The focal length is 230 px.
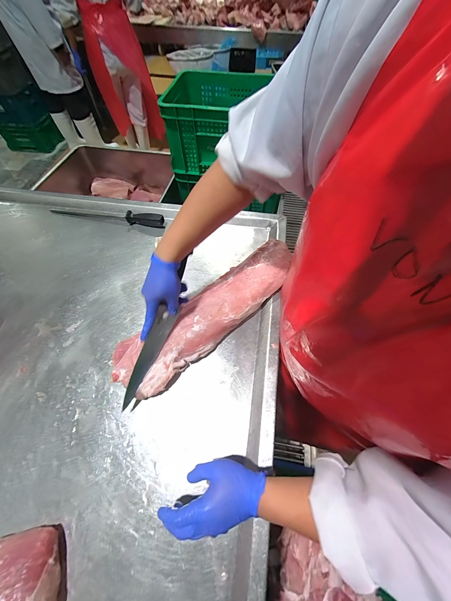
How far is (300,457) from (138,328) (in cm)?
110.3

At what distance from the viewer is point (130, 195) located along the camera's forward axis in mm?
1459

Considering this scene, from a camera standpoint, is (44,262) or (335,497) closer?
(335,497)

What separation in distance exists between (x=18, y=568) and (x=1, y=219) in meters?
0.941

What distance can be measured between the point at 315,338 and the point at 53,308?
0.666m

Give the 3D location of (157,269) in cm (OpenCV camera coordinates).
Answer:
(-12.6, -5.7, 42.0)

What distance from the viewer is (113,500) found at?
0.418 metres

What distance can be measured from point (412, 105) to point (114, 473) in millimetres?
645

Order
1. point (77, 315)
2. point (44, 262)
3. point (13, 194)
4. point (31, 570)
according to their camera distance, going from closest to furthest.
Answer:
point (31, 570) < point (77, 315) < point (44, 262) < point (13, 194)

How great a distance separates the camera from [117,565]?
1.236 ft

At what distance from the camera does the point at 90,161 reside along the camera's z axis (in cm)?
134.6

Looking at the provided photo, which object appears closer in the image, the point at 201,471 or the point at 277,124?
the point at 277,124

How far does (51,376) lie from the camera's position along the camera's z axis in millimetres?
526

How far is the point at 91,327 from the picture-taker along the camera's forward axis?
58.6cm

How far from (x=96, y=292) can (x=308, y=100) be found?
62.6 cm

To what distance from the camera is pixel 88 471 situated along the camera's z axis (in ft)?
1.447

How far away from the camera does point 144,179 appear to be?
4.928 ft

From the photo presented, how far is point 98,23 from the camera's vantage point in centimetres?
158.6

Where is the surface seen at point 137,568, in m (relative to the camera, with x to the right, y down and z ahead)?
(-0.147, 0.444, 0.374)

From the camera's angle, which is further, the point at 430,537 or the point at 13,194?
the point at 13,194

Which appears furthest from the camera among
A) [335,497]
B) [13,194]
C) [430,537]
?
[13,194]

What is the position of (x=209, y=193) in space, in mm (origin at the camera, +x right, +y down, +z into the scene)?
(-27, -182, 384)

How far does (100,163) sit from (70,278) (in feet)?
3.633
